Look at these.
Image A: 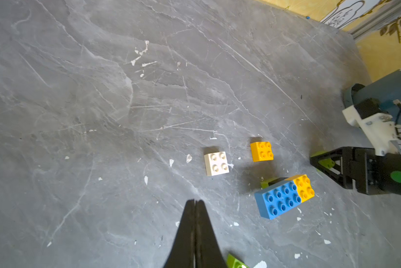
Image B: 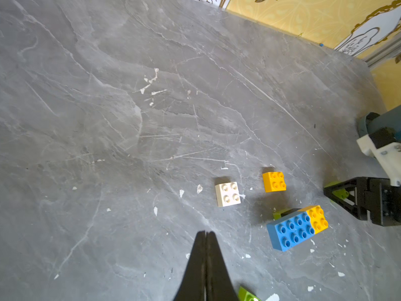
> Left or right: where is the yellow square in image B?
right
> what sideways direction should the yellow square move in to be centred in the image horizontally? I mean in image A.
left
